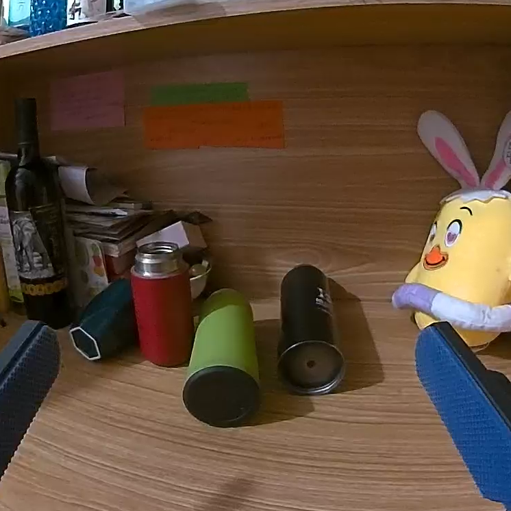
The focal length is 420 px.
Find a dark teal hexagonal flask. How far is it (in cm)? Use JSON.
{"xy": [102, 327], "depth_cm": 42.4}
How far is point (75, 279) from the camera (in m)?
0.553
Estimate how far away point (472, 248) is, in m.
0.377
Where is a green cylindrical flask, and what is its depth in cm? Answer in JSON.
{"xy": [224, 367], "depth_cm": 32.4}
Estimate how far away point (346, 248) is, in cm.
56.3
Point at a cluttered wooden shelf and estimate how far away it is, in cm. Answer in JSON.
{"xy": [265, 14], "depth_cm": 32.4}
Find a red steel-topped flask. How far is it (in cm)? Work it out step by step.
Pixel: (164, 312)
Endpoints: (134, 308), (193, 300)
Size in pixels = √((193 − 134)² + (308 − 300)²) = 60 px
Actual size ≈ 6.1 cm
Distance = focal length × actual size ÷ size in pixels = 420 × 6.1 ÷ 60 = 42.7 cm
